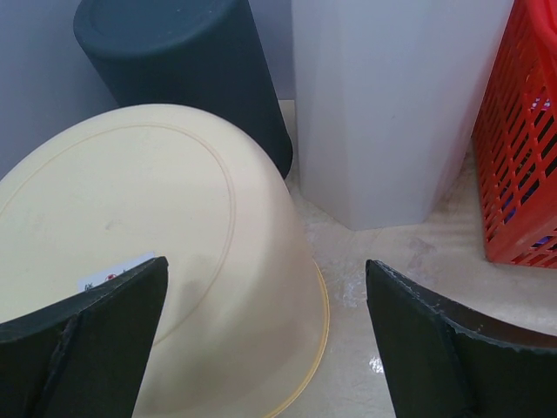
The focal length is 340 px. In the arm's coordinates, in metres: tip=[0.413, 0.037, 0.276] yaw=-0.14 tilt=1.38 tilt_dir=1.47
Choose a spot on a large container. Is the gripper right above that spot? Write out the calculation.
Large container: pixel (393, 73)
Going straight down, the gripper lands at: (313, 353)
Error right in the image ≈ 0.084 m
Error up in the image ≈ 0.155 m
Image right, in the arm's axes = (cos(yaw), sin(yaw)) = (cos(-0.14), sin(-0.14)) = (0.990, -0.140)
Image up, in the arm's axes = (-sin(yaw), cos(yaw)) = (0.140, 0.990)
Move = error right × image right + error up × image up = 0.084 × (0.990, -0.140) + 0.155 × (0.140, 0.990) = (0.105, 0.142) m
New position = tip + move = (0.413, 0.037) + (0.105, 0.142) = (0.518, 0.179) m
Distance to move = √(0.105² + 0.142²) = 0.177 m
Lined up (within 0.02 m)? 0.177 ≥ 0.02, so no
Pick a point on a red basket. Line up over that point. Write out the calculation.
Red basket: pixel (515, 130)
Going straight down, the gripper lands at: (313, 353)
Error right in the image ≈ 0.199 m
Error up in the image ≈ 0.158 m
Image right, in the arm's axes = (cos(yaw), sin(yaw)) = (cos(-0.14), sin(-0.14)) = (0.990, -0.140)
Image up, in the arm's axes = (-sin(yaw), cos(yaw)) = (0.140, 0.990)
Move = error right × image right + error up × image up = 0.199 × (0.990, -0.140) + 0.158 × (0.140, 0.990) = (0.219, 0.129) m
New position = tip + move = (0.413, 0.037) + (0.219, 0.129) = (0.632, 0.166) m
Distance to move = √(0.219² + 0.129²) = 0.254 m
Lined up before moving (within 0.02 m)? 0.254 ≥ 0.02, so no
